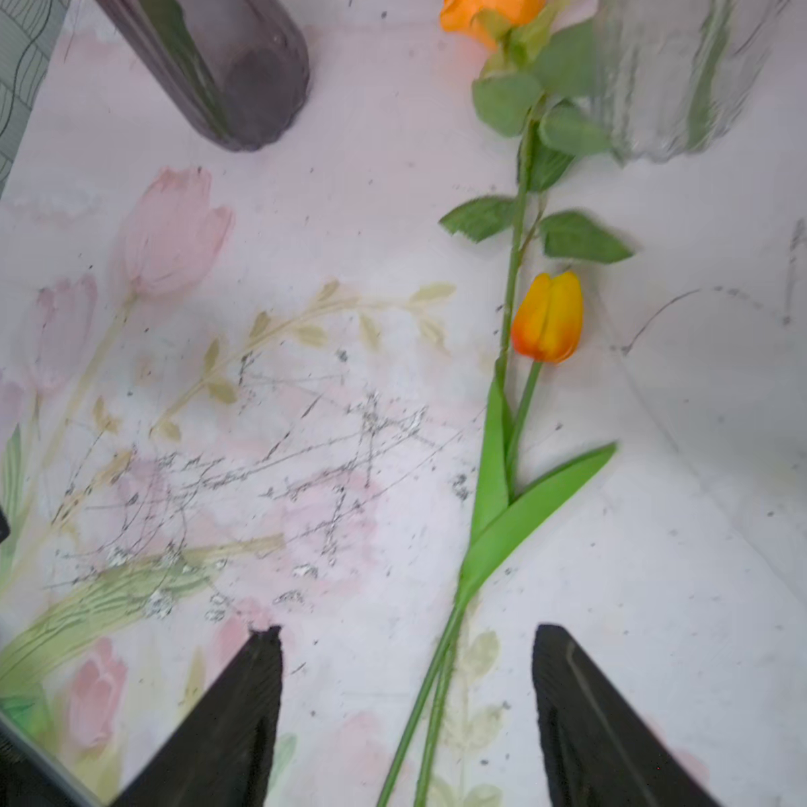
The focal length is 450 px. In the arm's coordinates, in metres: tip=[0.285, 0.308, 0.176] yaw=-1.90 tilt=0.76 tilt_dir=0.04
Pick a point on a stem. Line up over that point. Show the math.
Stem: pixel (532, 379)
Where the gripper would land: (499, 568)
Error right in the image: about 0.021 m
Error up in the image: about 0.090 m
Image right, in the arm's axes = (cos(yaw), sin(yaw)) = (cos(-1.90), sin(-1.90)) = (-0.323, -0.946)
Image up, in the arm's axes = (-sin(yaw), cos(yaw)) = (0.946, -0.323)
Move = error right * image right + error up * image up = 0.021 * (-0.323, -0.946) + 0.090 * (0.946, -0.323) = (0.078, -0.049) m
Target = tip + move = (0.285, 0.308) + (0.078, -0.049) = (0.363, 0.259) m
Length of the move = sqrt(0.078^2 + (-0.049)^2) = 0.092 m
Already lined up (within 0.02 m)? 0.092 >= 0.02, so no
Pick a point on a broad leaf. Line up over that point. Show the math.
Broad leaf: pixel (577, 239)
Where the gripper would land: (499, 568)
Error right in the image: about 0.049 m
Error up in the image: about 0.158 m
Image right, in the arm's axes = (cos(yaw), sin(yaw)) = (cos(-1.90), sin(-1.90)) = (-0.323, -0.946)
Image up, in the arm's axes = (-sin(yaw), cos(yaw)) = (0.946, -0.323)
Move = error right * image right + error up * image up = 0.049 * (-0.323, -0.946) + 0.158 * (0.946, -0.323) = (0.134, -0.097) m
Target = tip + move = (0.285, 0.308) + (0.134, -0.097) = (0.419, 0.211) m
Length of the move = sqrt(0.134^2 + (-0.097)^2) = 0.165 m
Already lined up (within 0.02 m)? 0.165 >= 0.02, so no
